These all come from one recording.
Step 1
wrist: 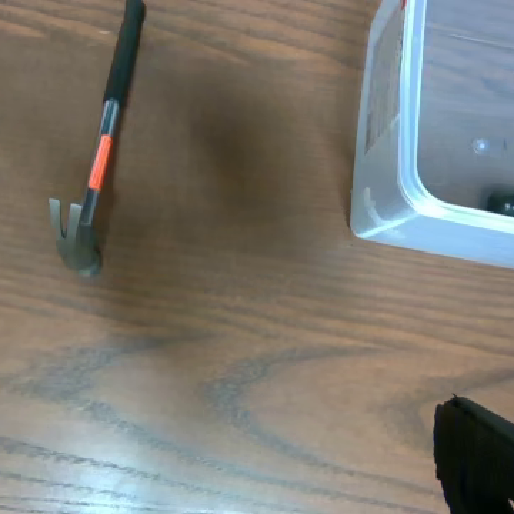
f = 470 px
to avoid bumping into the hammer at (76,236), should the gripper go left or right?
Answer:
Right
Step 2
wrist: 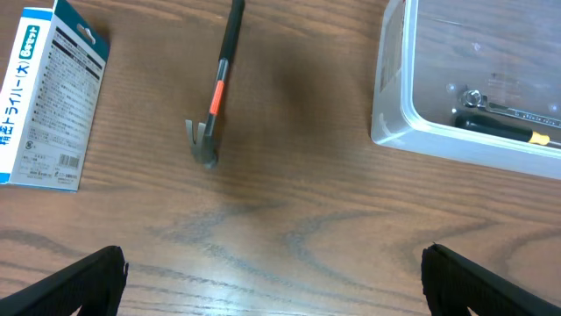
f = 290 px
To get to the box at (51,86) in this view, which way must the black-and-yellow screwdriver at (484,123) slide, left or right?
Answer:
Left
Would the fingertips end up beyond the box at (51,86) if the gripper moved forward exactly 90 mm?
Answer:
Nope
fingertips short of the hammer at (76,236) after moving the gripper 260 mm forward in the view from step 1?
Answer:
Nope
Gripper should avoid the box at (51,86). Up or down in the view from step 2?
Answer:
Down
